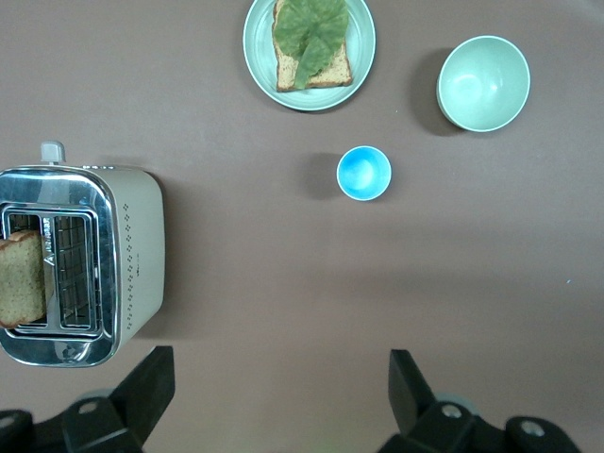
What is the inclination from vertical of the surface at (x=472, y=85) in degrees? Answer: 87
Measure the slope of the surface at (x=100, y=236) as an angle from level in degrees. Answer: 3
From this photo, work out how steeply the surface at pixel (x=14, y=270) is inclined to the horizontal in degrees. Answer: 70
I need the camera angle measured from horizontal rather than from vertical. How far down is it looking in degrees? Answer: 82
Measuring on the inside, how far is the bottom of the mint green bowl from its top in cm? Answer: 3.9
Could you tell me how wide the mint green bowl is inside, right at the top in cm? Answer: 12.6
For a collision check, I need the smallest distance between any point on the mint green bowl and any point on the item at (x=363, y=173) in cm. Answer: 10.8
